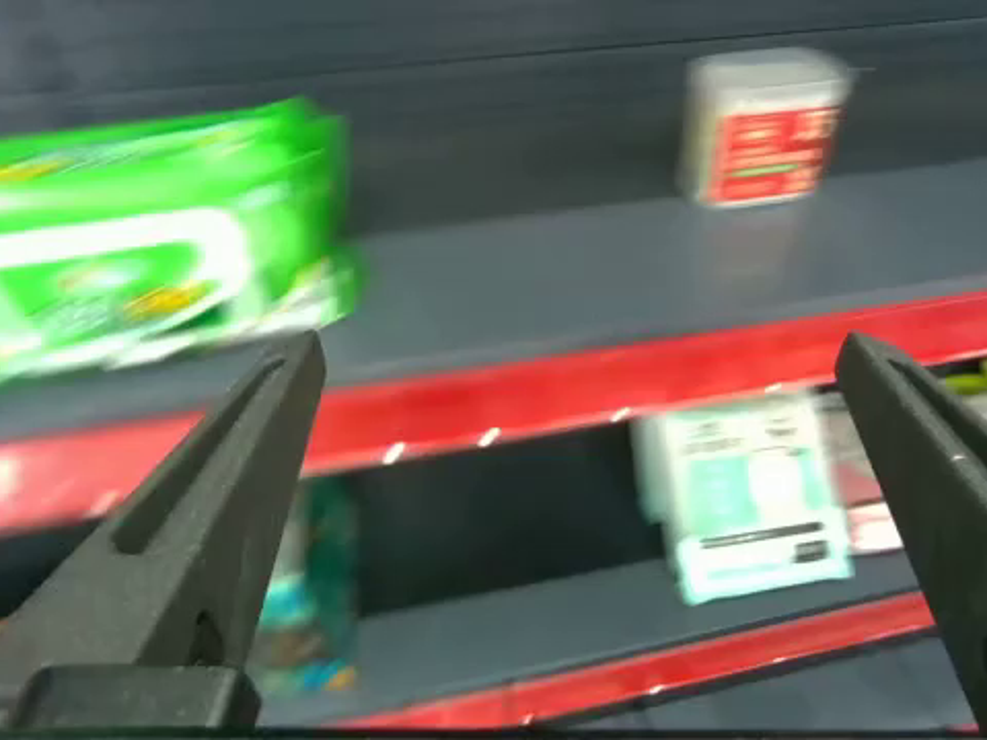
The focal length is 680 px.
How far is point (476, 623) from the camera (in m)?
0.688
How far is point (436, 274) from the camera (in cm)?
41.6
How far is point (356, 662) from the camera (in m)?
0.663
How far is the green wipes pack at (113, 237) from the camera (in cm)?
33.4
